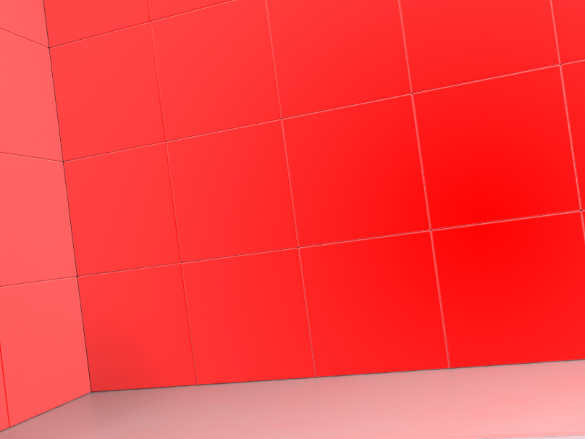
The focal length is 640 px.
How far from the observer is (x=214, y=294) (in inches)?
101

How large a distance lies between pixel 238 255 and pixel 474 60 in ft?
3.72

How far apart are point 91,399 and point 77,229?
716 mm

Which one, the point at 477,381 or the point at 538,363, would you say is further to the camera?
the point at 538,363

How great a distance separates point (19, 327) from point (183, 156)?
0.90 m

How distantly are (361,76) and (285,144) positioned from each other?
381 millimetres

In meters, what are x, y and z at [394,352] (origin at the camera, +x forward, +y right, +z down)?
(2.36, 0.37, 0.49)

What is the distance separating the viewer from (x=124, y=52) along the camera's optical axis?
2678 millimetres

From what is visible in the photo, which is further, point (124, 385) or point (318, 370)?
point (124, 385)

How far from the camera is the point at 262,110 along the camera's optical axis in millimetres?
2505

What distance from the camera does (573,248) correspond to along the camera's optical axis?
2.19 metres

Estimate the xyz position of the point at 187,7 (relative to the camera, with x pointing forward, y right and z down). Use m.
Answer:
(2.60, -0.42, -0.85)

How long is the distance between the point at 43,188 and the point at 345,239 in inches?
49.2

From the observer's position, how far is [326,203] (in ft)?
7.98

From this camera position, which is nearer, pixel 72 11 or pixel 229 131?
pixel 229 131

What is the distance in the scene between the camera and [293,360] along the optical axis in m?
2.46

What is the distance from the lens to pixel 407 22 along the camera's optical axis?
235 centimetres

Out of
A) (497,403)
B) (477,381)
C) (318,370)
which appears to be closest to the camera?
(497,403)

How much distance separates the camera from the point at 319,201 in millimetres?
2438

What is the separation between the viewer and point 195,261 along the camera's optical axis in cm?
258

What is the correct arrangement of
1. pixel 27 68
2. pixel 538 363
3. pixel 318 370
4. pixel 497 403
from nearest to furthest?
pixel 497 403, pixel 538 363, pixel 318 370, pixel 27 68

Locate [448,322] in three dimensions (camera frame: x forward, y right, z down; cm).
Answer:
(230, 56, 37)

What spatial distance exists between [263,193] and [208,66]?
56cm
